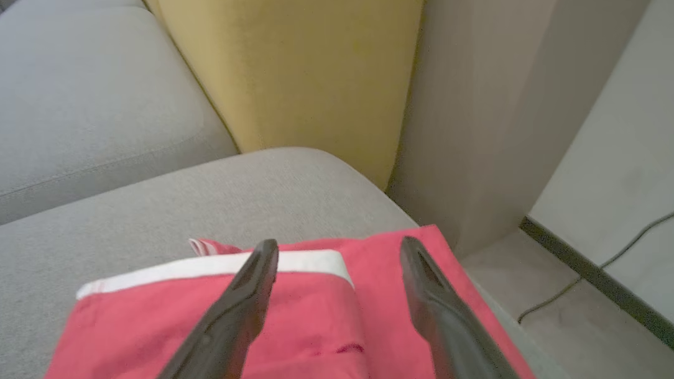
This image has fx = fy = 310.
- The point at (219, 167) closer than the point at (293, 133)?
= yes
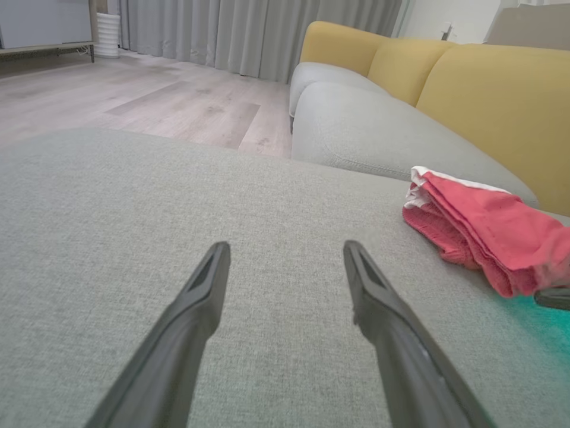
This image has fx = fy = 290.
- The garment at (500, 230) closer than the point at (440, 370)?
= no
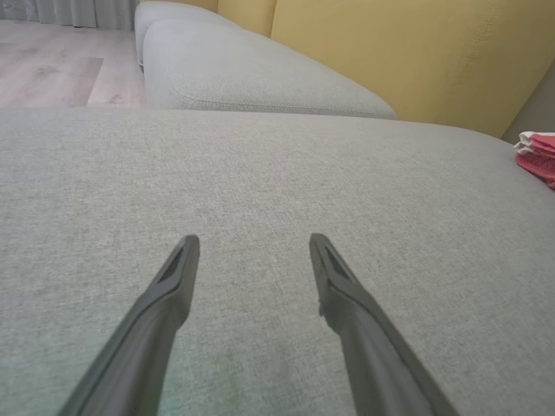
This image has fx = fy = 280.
- The point at (490, 330) closer than the yellow backrest at (415, 52)?
= yes
